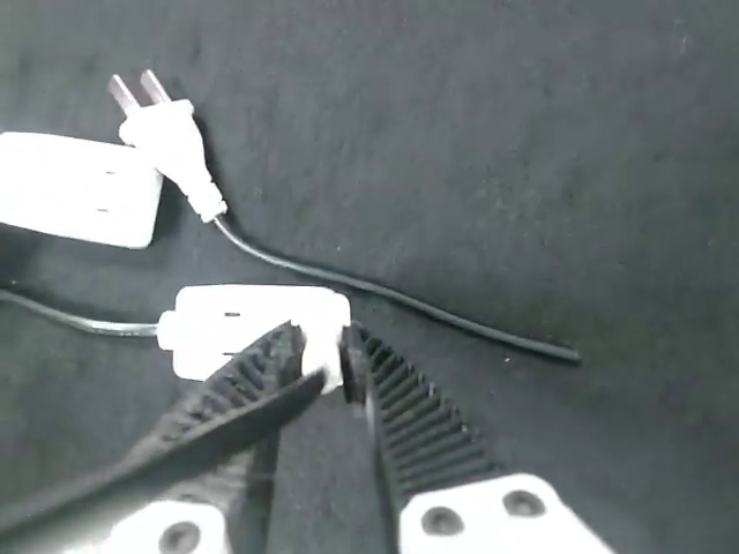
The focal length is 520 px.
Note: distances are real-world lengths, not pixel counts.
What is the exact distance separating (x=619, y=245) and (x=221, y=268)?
0.136 meters

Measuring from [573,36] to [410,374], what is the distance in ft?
0.459

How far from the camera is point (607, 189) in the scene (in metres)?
0.177

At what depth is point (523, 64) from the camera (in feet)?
0.599

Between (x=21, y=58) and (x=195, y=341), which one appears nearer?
(x=195, y=341)

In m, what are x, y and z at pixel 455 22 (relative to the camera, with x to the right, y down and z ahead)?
(0.033, -0.087, 0.186)

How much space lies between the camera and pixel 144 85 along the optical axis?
7.42 inches

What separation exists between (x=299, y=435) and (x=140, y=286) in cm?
7.7

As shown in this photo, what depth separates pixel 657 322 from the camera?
172mm

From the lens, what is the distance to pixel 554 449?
0.172m

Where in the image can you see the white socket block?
(252, 329)

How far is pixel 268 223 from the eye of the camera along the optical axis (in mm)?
185

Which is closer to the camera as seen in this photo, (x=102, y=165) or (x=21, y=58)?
(x=102, y=165)

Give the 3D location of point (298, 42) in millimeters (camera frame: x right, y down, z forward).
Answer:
(-23, -82, 190)

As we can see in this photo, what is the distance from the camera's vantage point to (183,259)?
0.186 m

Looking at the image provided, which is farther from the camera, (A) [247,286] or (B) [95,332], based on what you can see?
(B) [95,332]

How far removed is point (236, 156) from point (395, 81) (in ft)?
0.205

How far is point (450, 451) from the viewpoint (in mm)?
89

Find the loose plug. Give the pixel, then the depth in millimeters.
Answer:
(163, 126), 175 millimeters
